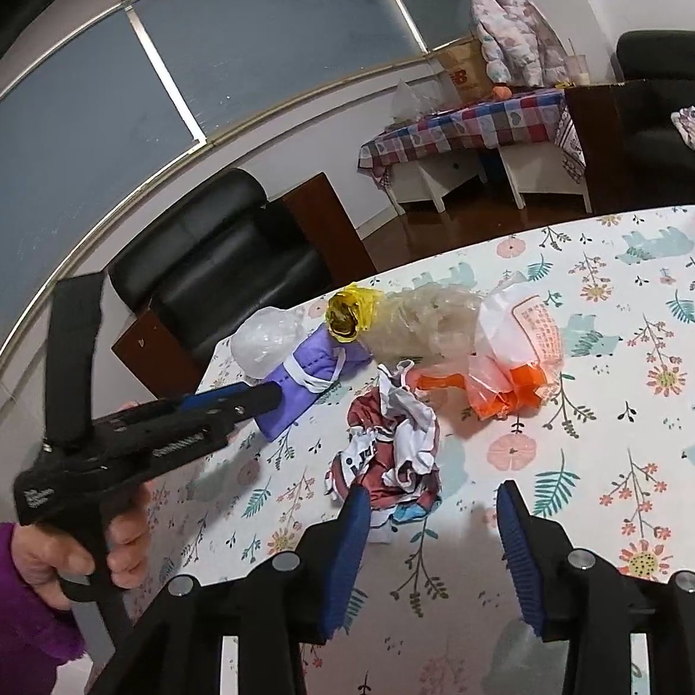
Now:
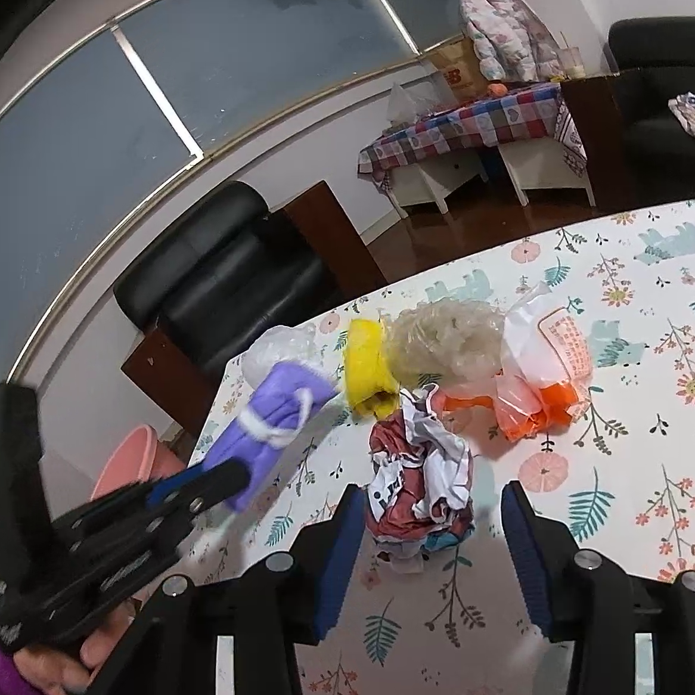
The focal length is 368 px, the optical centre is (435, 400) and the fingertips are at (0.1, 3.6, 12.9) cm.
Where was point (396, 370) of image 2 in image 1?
[377, 351]
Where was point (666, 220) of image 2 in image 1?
[650, 224]
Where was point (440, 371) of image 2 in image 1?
[420, 353]
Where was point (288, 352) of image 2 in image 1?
[276, 333]
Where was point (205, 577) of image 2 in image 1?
[182, 548]
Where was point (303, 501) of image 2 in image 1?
[281, 475]
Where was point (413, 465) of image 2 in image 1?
[386, 439]
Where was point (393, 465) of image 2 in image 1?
[367, 436]
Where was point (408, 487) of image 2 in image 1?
[380, 459]
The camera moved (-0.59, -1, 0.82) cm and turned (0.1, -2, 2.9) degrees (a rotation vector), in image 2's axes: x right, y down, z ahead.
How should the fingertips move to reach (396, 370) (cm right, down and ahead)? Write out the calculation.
In image 1: (377, 351)
Lens distortion: small
With the camera's turn undone = (377, 351) rotated by (-0.1, 2, -2.9) degrees = (388, 355)
Parallax in y = 355 - 370 = -15 px
Pixels from centre = 355 - 400 = -45 px
Depth = (focal length * move down - pixels from centre * move ahead) / parallax = (368 * (-1) - (-45) * 0.82) / (-15) = (-368 - (-36.9)) / (-15) = -331.1 / (-15) = 22.1 cm
Right of the camera = (x - centre x) * depth / focal length = (396 - 435) * 22.1 / 368 = -2.3 cm
Down from the camera = (y - centre y) * depth / focal length = (370 - 400) * 22.1 / 368 = -1.8 cm
Offset = (right, down, depth) - fingertips = (-2.3, -1.8, 22.1) - (0.1, 3.6, 12.9) = (-2.4, -5.4, 9.2) cm
Between the fingers? no
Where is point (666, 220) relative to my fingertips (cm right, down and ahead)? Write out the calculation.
In image 1: (650, 224)
Lens distortion: significant, but it mostly cancels in the depth
With the camera's turn undone = (650, 224) rotated by (-0.1, 2, -2.9) degrees = (658, 210)
Parallax in y = 210 - 220 = -10 px
Pixels from centre = 210 - 400 = -190 px
Depth = (focal length * move down - pixels from centre * move ahead) / parallax = (368 * (-1) - (-190) * 0.82) / (-10) = (-368 - (-155.8)) / (-10) = -212.2 / (-10) = 21.2 cm
Right of the camera ≈ 17.3 cm
Down from the camera ≈ -13.5 cm
Offset = (right, down, depth) - fingertips = (17.3, -13.5, 21.2) - (0.1, 3.6, 12.9) = (17.2, -17.1, 8.3) cm
Between the fingers? no
